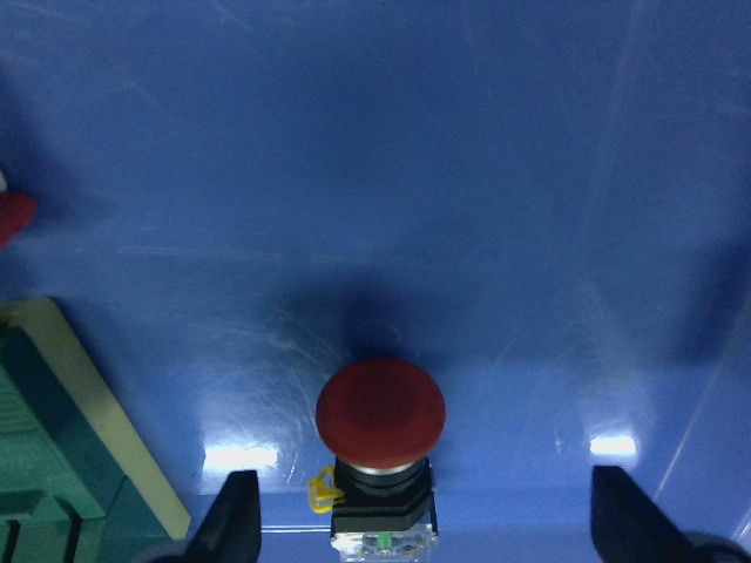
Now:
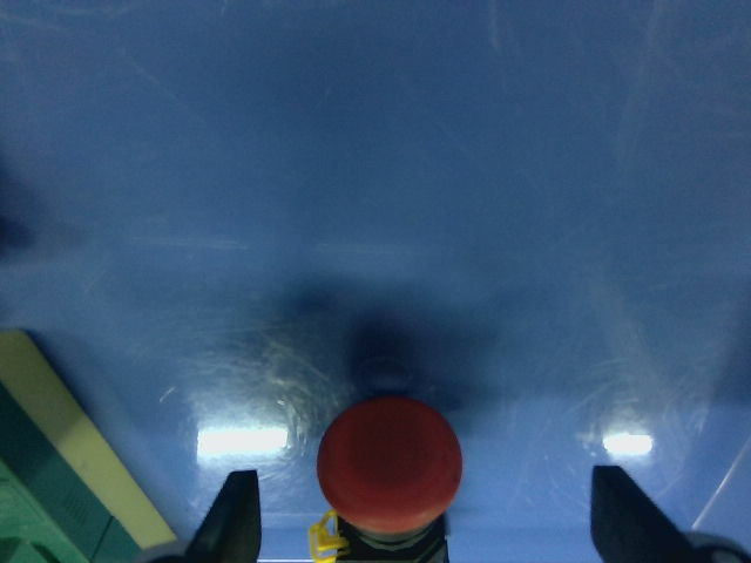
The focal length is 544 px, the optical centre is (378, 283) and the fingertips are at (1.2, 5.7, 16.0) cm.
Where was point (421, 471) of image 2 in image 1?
[409, 417]
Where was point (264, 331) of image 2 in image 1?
[267, 298]
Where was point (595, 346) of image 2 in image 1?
[567, 317]
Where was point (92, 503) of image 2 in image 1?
[108, 461]
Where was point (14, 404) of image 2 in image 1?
[43, 361]
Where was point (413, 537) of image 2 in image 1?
[402, 482]
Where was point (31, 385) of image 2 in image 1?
[56, 346]
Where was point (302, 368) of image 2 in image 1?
[302, 333]
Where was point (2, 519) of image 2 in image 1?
[29, 469]
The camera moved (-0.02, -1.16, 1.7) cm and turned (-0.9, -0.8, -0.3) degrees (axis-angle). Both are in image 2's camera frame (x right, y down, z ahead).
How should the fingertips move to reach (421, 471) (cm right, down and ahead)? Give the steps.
In image 1: (409, 417)
Lens distortion: small
Corrected for the turn = (409, 417) rotated by (0.9, 0.8, 0.3) degrees = (416, 408)
Shift in y = 408 − 471 = -63 px
Pixels from centre = 408 − 283 = 125 px
Depth = (focal length × move down − pixels from centre × move ahead) / shift = (544 × (-1.16) − 125 × 1.7) / (-63) = (-631.04 − 212.5) / (-63) = -843.54 / (-63) = 13.4 cm
Right of the camera = (x − centre x) × depth / focal length = (421 − 378) × 13.4 / 544 = 1.1 cm
Down from the camera = (y − centre y) × depth / focal length = (471 − 283) × 13.4 / 544 = 4.6 cm
Offset = (right, down, depth) − fingertips = (1.1, 4.6, 13.4) − (1.2, 5.7, 16.0) = (-0.1, -1.1, -2.6) cm
Would the fingertips close on that exact spot? maybe
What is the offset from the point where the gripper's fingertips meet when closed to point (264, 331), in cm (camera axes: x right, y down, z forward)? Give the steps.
In image 1: (267, 298)
Lens distortion: small
Corrected for the turn = (267, 298) rotated by (0.9, 0.8, 0.3) degrees = (275, 289)
Shift in y = 289 − 331 = -42 px
Pixels from centre = 289 − 283 = 6 px
Depth = (focal length × move down − pixels from centre × move ahead) / shift = (544 × (-1.16) − 6 × 1.7) / (-42) = (-631.04 − 10.2) / (-42) = -641.24 / (-42) = 15.3 cm
Right of the camera = (x − centre x) × depth / focal length = (264 − 378) × 15.3 / 544 = -3.2 cm
Down from the camera = (y − centre y) × depth / focal length = (331 − 283) × 15.3 / 544 = 1.4 cm
Offset = (right, down, depth) − fingertips = (-3.2, 1.4, 15.3) − (1.2, 5.7, 16.0) = (-4.4, -4.3, -0.7) cm
Would the fingertips close on that exact spot? no
